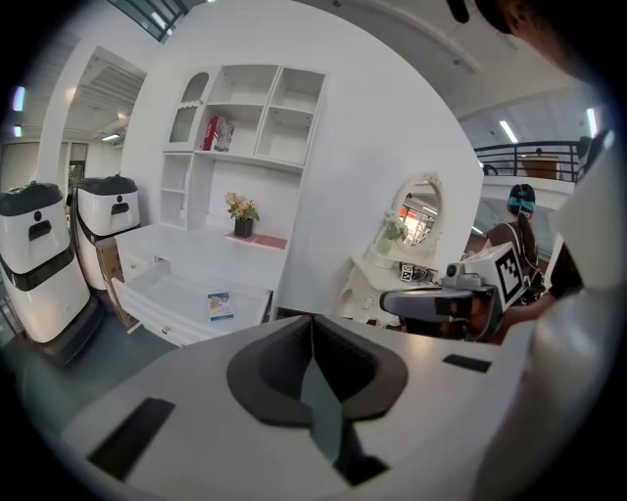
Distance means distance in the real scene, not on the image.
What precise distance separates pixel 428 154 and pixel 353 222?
93.1 cm

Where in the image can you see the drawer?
[166,295]

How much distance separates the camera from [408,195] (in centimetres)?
104.2

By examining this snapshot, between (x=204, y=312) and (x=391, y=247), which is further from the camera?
(x=391, y=247)

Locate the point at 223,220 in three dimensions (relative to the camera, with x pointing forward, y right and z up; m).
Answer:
(1.040, -0.690, 0.214)

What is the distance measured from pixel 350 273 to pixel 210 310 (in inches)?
38.73

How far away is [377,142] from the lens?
0.917 metres

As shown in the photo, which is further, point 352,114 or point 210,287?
point 352,114

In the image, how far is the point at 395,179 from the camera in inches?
39.96

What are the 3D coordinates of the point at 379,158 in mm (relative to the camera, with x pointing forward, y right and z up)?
(958, 505, 681)

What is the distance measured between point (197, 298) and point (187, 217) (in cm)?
60.8

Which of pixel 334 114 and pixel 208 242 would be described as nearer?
pixel 208 242

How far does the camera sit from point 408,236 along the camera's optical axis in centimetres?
116.1

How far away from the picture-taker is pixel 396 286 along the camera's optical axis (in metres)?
0.826

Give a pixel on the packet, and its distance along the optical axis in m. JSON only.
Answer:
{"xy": [221, 305], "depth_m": 0.511}

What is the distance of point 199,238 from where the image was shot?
0.778 meters

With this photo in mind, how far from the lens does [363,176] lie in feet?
3.285

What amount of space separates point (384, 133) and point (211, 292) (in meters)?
1.502

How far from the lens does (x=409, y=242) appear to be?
118.0 cm
